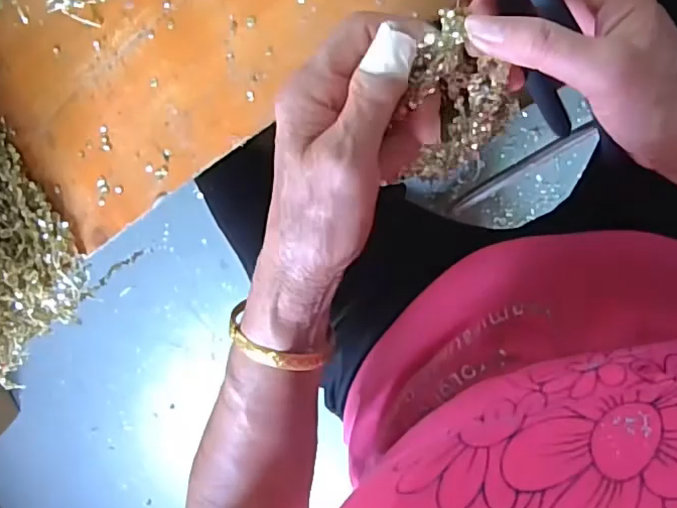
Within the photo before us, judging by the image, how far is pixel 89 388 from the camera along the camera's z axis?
48.84 inches

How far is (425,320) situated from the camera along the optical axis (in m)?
0.378

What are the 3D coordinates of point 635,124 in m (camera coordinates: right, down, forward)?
(0.110, -0.049, 0.211)

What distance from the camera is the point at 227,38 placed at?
0.331m

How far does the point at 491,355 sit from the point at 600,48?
175mm

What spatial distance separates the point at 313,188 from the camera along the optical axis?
0.243 meters

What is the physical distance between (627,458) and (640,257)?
0.179 meters

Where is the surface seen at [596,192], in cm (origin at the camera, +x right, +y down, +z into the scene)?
(20.6, -5.0, 46.8)

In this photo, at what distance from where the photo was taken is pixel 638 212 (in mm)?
461

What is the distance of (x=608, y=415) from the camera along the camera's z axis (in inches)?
7.86

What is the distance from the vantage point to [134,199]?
37.7cm

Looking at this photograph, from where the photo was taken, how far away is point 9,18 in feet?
1.157

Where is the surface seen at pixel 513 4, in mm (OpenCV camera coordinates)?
(71, -105, 239)

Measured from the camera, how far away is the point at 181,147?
0.360 meters
